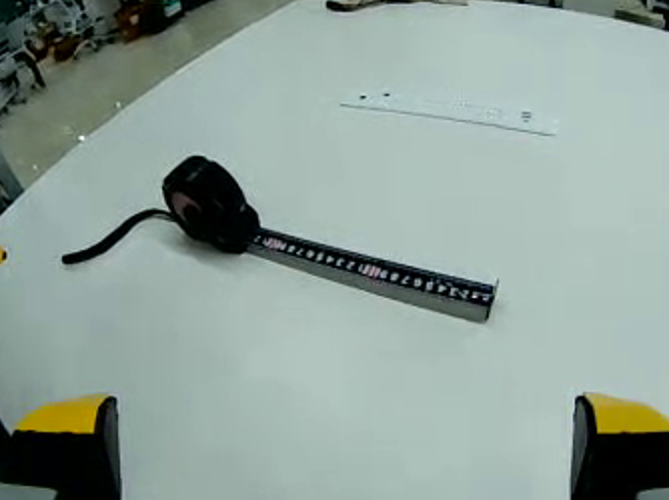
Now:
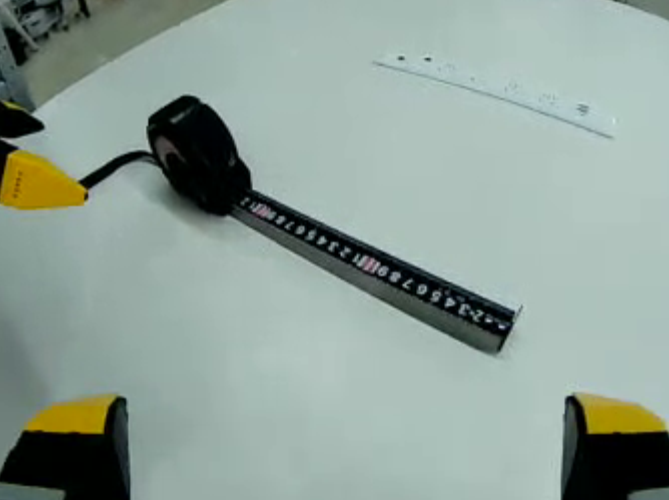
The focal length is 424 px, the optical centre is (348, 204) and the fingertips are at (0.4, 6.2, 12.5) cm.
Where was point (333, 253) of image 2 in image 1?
[341, 267]
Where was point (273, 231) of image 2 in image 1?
[286, 258]
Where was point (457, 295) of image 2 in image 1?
[446, 281]
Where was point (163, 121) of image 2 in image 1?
[178, 180]
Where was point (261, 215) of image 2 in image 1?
[274, 247]
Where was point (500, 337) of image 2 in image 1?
[485, 308]
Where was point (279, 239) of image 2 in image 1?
[292, 264]
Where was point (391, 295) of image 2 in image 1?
[392, 291]
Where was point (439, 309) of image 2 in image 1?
[433, 294]
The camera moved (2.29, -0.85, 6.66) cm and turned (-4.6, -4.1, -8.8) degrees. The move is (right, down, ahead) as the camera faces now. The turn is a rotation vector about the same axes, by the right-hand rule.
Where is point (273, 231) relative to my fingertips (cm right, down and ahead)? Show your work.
In image 1: (286, 258)
Lens distortion: small
With the camera's turn undone = (286, 258) rotated by (4.6, 4.1, 8.8) degrees = (312, 216)
Shift in x = 312 - 273 = 39 px
Pixels from centre = 312 - 348 = -36 px
Depth = (focal length · move right - pixels from centre · move ahead) / shift = (424 · 2.29 - (-36) · 6.66) / 39 = (970.96 - (-239.76)) / 39 = 1210.72 / 39 = 31.0 cm
Right of the camera = (x - centre x) · depth / focal length = (273 - 348) · 31.0 / 424 = -5.5 cm
Down from the camera = (y - centre y) · depth / focal length = (231 - 204) · 31.0 / 424 = 2.0 cm
Offset = (right, down, depth) - fingertips = (-5.5, 2.0, 31.0) - (0.4, 6.2, 12.5) = (-5.9, -4.2, 18.5) cm
Between the fingers? no
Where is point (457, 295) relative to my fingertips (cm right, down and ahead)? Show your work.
In image 1: (446, 281)
Lens distortion: small
With the camera's turn undone = (446, 281) rotated by (4.6, 4.1, 8.8) degrees = (466, 264)
Shift in y = 264 - 295 = -31 px
Pixels from centre = 264 - 204 = 60 px
Depth = (focal length · move down - pixels from centre · move ahead) / shift = (424 · (-0.85) - 60 · 6.66) / (-31) = (-360.4 - 399.6) / (-31) = -760 / (-31) = 24.5 cm
Right of the camera ≈ 6.6 cm
Down from the camera ≈ 5.5 cm
Offset = (right, down, depth) - fingertips = (6.6, 5.5, 24.5) - (0.4, 6.2, 12.5) = (6.2, -0.7, 12.0) cm
Between the fingers? no
